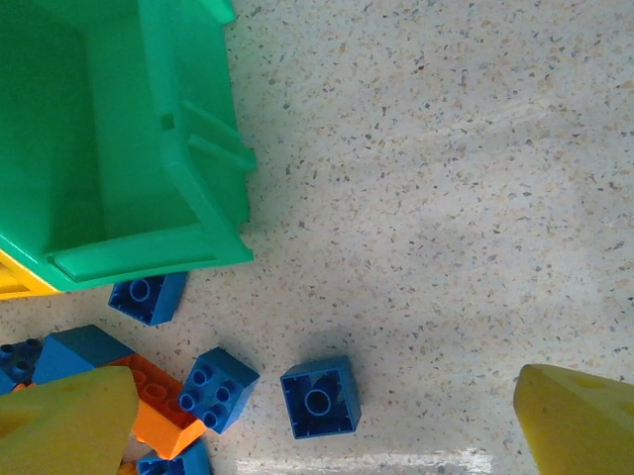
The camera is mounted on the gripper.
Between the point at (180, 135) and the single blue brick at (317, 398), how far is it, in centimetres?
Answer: Around 13.9 cm.
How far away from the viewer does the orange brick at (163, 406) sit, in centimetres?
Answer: Roughly 21.0 cm from the viewpoint.
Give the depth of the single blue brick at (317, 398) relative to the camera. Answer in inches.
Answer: Around 7.7 in.
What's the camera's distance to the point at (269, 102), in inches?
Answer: About 8.7 in from the camera.
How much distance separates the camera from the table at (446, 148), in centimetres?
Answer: 19.4 cm.
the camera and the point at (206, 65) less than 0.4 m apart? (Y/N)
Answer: Y
